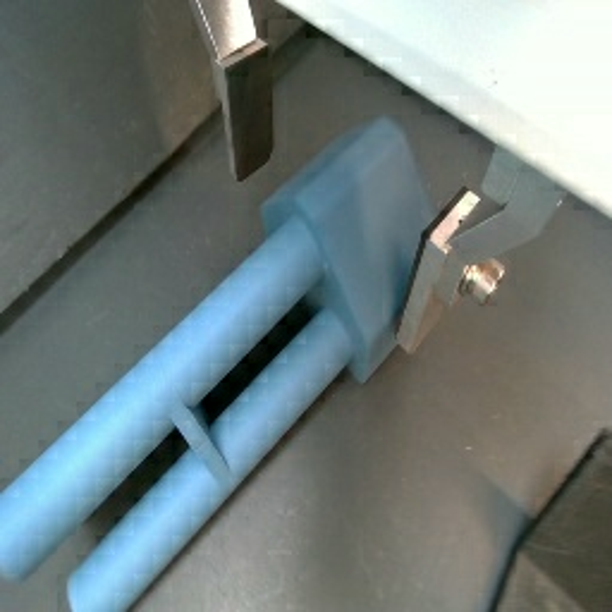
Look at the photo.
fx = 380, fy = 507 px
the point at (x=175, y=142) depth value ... 8.0 inches
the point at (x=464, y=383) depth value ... 6.1 inches
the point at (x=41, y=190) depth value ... 6.8 inches
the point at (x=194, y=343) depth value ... 4.4 inches
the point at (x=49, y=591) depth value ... 5.2 inches
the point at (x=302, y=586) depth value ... 5.1 inches
